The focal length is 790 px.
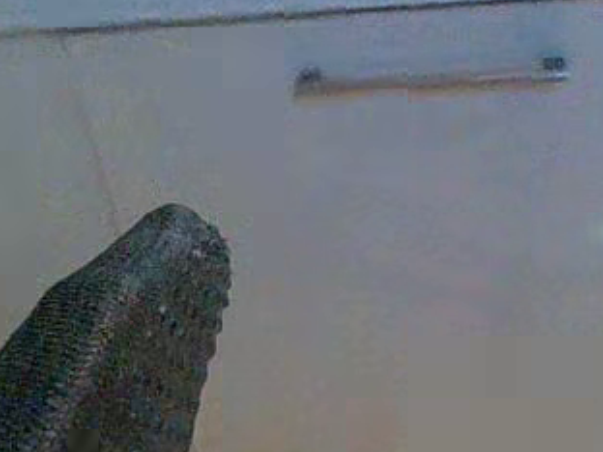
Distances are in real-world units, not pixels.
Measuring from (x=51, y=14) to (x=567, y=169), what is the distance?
398 mm

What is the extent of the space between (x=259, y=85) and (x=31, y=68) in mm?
176

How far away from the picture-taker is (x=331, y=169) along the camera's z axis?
1.996 ft

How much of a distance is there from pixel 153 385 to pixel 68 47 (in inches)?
21.97

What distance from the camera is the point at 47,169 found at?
66.5cm

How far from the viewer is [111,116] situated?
2.050ft

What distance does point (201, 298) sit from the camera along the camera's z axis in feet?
0.32

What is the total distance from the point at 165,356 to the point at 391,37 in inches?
18.92

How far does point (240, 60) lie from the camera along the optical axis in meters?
0.58

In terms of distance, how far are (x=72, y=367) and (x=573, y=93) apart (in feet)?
1.71

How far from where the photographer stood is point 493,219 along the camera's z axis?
602 millimetres

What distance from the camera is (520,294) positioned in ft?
2.08

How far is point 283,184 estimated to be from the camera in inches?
24.62

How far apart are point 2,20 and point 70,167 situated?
0.12 m

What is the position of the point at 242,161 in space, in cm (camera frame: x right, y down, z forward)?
(-4.5, -5.1, 62.2)

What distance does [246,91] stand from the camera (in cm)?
58.8

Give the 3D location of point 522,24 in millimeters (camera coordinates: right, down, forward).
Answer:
(152, -140, 516)

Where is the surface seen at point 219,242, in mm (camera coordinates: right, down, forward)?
(-11, 2, 105)
